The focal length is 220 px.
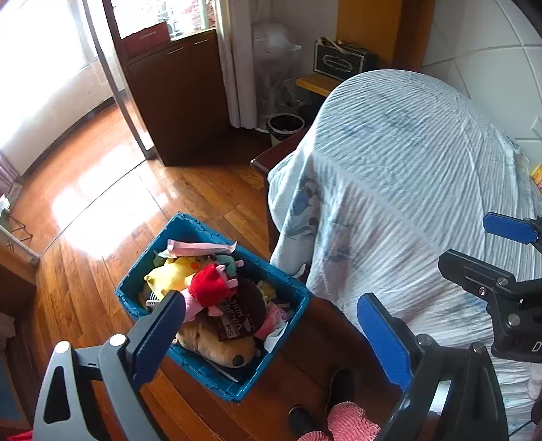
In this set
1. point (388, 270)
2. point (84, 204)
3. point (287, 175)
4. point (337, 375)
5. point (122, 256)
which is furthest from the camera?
point (84, 204)

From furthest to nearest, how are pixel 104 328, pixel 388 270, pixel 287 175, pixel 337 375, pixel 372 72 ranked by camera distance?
pixel 104 328, pixel 337 375, pixel 372 72, pixel 287 175, pixel 388 270

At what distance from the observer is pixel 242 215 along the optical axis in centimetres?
115.1

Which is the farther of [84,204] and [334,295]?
[84,204]

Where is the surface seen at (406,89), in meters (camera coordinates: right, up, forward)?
(0.374, 0.367, 0.451)

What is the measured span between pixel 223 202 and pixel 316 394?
1.057 metres

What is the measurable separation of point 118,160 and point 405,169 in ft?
6.540

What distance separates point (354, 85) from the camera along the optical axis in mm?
428

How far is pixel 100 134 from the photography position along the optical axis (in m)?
1.867

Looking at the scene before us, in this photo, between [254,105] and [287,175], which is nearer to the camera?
[287,175]

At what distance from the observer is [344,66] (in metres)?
0.781

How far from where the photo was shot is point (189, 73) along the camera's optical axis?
3.484ft

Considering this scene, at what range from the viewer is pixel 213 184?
1.283m

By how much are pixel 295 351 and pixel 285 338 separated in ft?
0.964

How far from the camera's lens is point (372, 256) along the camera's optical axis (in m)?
0.331

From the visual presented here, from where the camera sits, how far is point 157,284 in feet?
2.005

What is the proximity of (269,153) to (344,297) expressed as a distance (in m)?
0.429

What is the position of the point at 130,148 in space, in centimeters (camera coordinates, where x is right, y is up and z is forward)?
(-121.8, 63.8, 158.8)

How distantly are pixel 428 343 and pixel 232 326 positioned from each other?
58.9cm

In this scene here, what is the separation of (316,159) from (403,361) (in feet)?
0.917

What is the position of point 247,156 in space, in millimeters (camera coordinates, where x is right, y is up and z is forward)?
(-154, 419, 1402)

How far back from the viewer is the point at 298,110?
1246 mm
